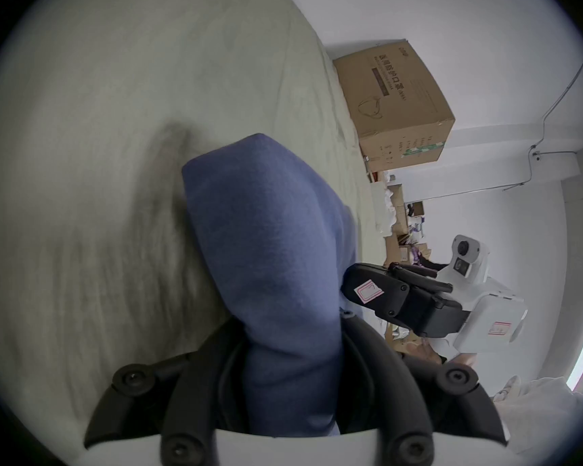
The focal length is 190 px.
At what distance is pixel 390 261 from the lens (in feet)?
5.31

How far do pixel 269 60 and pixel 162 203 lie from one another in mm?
204

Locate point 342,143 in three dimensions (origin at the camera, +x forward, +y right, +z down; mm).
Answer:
(401, 117, -204)

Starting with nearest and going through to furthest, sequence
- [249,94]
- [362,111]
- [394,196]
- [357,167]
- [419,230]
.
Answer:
1. [249,94]
2. [357,167]
3. [362,111]
4. [394,196]
5. [419,230]

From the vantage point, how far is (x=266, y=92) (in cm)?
14.7

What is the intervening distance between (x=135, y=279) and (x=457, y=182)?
353.6cm

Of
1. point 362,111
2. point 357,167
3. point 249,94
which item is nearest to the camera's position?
point 249,94

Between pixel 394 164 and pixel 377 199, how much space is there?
40.2 cm

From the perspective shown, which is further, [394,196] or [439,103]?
[394,196]

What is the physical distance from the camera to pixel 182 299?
0.07m

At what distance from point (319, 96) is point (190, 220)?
0.36 m

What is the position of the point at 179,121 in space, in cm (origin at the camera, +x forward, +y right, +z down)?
(7.5, -5.6, -5.5)

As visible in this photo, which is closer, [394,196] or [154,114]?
[154,114]

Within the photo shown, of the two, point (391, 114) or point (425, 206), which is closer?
point (391, 114)

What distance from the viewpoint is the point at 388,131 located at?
0.71 metres

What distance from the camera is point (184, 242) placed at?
77mm

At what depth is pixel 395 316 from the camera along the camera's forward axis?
0.15 m

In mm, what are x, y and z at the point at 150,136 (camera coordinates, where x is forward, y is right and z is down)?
(62, -62, -41)

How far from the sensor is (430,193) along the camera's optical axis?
2.46 meters

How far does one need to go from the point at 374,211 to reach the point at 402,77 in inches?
28.40

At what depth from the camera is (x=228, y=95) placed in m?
0.10

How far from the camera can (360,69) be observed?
2.437 feet

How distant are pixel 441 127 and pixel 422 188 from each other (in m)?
2.34
